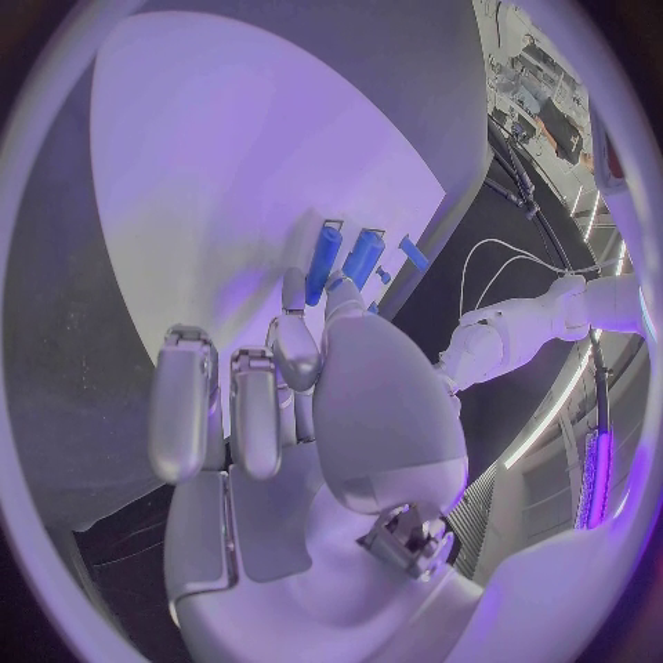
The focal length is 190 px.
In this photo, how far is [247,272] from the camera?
10.9cm

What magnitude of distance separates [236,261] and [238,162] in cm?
4.6

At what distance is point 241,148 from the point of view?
60mm

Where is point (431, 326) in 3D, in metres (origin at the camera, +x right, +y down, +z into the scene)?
(0.464, -0.011, 0.727)

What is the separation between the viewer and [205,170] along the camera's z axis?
0.056m

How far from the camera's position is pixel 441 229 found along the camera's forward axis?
0.380 metres

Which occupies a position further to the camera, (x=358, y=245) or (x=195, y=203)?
(x=358, y=245)

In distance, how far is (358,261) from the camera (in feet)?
0.463

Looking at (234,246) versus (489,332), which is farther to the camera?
(489,332)

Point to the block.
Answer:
(326, 257)

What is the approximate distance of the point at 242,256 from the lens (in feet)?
0.323

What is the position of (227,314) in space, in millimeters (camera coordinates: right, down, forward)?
(-67, -9, 118)

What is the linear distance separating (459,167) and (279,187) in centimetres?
32.6

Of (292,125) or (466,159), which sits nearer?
(292,125)

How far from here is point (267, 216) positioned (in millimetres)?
93

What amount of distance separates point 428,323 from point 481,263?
300mm

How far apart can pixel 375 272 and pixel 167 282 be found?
0.223 meters

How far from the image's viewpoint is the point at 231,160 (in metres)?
0.061
